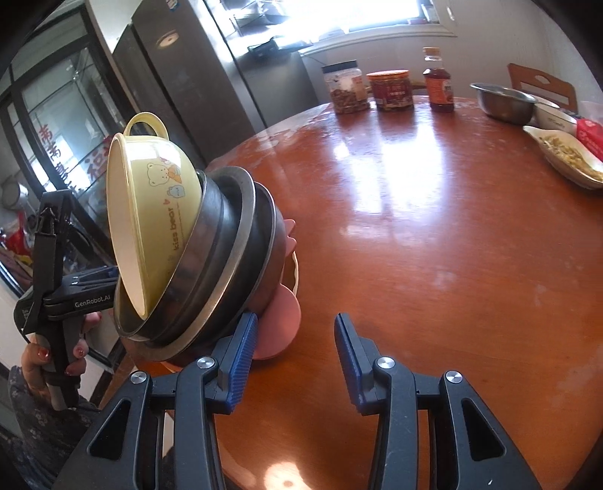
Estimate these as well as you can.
Query: please estimate depth for the point at column 267, row 348
Result: 12.2 centimeters.
Query: Tell me which of the point at column 444, row 172 and the yellow bowl is more distant from the lens. Don't guess: give "skip" if it isn't shown.
Result: The point at column 444, row 172.
